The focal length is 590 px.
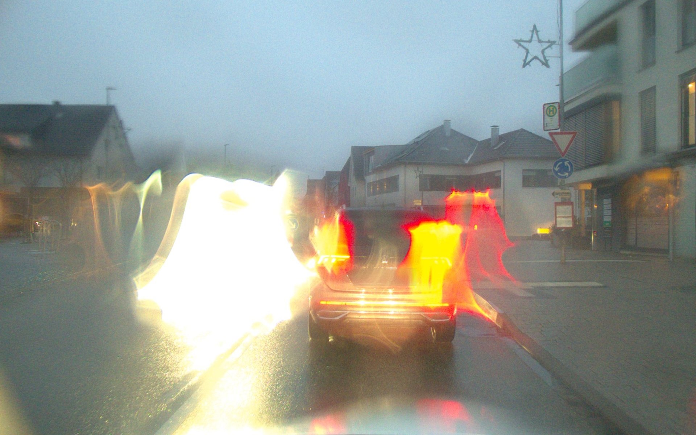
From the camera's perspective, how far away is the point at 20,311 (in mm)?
8748

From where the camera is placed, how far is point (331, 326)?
6499mm

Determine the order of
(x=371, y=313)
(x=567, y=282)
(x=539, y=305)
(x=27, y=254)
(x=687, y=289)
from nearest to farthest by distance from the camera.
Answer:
(x=371, y=313) < (x=539, y=305) < (x=687, y=289) < (x=567, y=282) < (x=27, y=254)

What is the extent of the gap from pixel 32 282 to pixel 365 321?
8110 millimetres

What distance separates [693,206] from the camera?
18.8 metres

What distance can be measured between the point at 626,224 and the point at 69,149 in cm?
5213

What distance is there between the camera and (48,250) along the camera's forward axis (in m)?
19.1

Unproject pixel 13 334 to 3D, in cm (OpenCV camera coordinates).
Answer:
(-407, 138, 700)

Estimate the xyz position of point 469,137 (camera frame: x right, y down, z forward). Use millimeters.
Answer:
(14037, -8743, 70761)

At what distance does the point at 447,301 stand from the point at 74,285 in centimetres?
800

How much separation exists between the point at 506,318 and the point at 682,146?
14.5 m

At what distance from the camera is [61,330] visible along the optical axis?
739 cm

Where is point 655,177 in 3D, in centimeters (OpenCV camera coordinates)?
(1108, -130, 2150)

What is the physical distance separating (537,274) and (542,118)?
559cm

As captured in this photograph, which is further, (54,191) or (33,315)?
(54,191)

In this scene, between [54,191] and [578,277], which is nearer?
[578,277]

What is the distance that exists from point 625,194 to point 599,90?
4.23 m

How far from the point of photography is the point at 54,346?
257 inches

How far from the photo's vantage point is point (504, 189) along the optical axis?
57.3 metres

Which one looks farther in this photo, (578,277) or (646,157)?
(646,157)

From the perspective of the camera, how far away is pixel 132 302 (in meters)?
9.59

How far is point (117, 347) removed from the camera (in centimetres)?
656

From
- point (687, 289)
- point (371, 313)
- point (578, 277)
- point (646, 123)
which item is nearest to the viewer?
point (371, 313)
